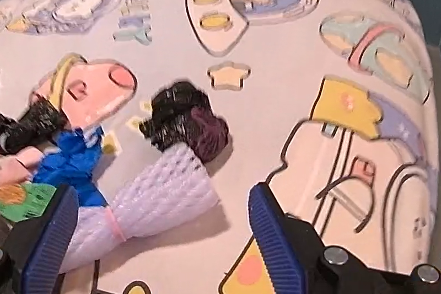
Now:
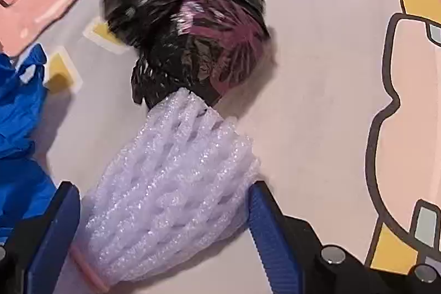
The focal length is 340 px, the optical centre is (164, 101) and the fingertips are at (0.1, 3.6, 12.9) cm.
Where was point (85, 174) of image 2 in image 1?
[118, 191]
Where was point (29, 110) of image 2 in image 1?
[92, 158]
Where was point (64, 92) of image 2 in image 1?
[111, 154]
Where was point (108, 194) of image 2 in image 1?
[129, 192]
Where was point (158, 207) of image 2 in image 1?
[156, 202]
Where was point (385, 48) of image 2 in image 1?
[288, 139]
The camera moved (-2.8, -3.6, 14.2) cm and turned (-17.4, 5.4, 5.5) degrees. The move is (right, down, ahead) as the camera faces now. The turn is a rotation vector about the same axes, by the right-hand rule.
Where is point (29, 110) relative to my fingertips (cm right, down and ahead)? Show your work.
In image 1: (92, 158)
Lens distortion: too large to triangulate
Depth by eye ≈ 15.2 cm
Right of the camera ≈ -6.4 cm
Down from the camera ≈ 0.4 cm
From the fingertips = (right, down, depth) - fingertips = (-6.4, 0.4, 15.2) - (0.1, 3.6, 12.9) = (-6.5, -3.2, 2.3) cm
Between the fingers? no
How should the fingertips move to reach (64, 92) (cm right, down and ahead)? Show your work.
In image 1: (111, 154)
Lens distortion: small
Without the rotation = (111, 154) rotated by (17.4, -5.4, -5.5) degrees = (78, 57)
Disparity in y = 57 - 92 = -35 px
Pixels from centre = 57 - 101 = -44 px
Depth = (focal length * move down - pixels from centre * move ahead) / disparity = (340 * (-3.6) - (-44) * 14.2) / (-35) = (-1224 - (-624.8)) / (-35) = -599.2 / (-35) = 17.1 cm
Right of the camera ≈ -5.2 cm
Down from the camera ≈ -0.4 cm
From the fingertips = (right, down, depth) - fingertips = (-5.2, -0.4, 17.1) - (0.1, 3.6, 12.9) = (-5.3, -4.0, 4.2) cm
Between the fingers? no
